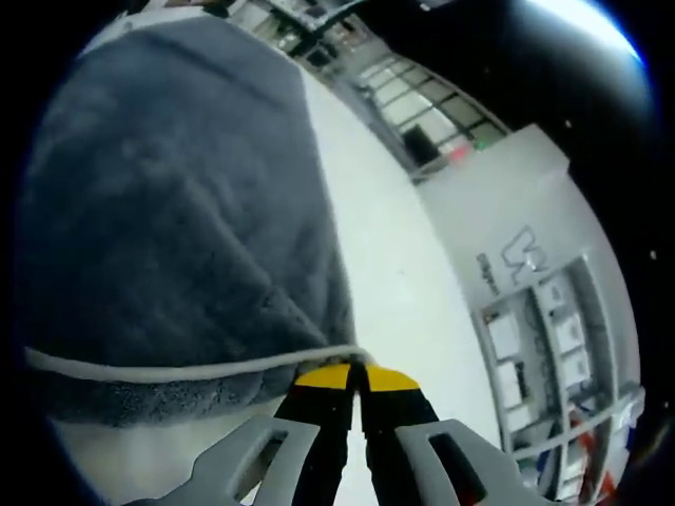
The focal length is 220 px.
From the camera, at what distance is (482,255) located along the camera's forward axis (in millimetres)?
2172

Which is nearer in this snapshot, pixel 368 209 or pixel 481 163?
pixel 368 209

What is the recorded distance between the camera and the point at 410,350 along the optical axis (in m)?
0.222

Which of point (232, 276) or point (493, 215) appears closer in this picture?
point (232, 276)

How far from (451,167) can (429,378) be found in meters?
2.780

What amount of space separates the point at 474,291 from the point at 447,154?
5.283ft

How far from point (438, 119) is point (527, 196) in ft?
7.987

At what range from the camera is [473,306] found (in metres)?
2.133

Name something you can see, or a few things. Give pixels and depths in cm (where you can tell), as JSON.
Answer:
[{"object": "towel", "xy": [170, 212]}, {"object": "white table", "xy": [390, 264], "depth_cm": 28.0}]

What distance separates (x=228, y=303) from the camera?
0.094m

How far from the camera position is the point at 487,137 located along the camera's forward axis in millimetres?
2762

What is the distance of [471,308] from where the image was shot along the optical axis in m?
2.137

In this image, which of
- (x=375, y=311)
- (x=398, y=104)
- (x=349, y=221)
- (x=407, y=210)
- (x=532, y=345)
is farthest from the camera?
(x=398, y=104)

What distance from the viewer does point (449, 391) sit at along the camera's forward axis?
267 millimetres

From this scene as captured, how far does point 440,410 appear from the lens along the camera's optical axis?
216 mm

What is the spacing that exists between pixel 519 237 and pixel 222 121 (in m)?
2.642

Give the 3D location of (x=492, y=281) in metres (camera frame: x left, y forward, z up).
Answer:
(-1.497, 2.061, -0.205)

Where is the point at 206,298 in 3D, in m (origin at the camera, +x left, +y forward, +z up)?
(0.067, 0.086, -0.017)
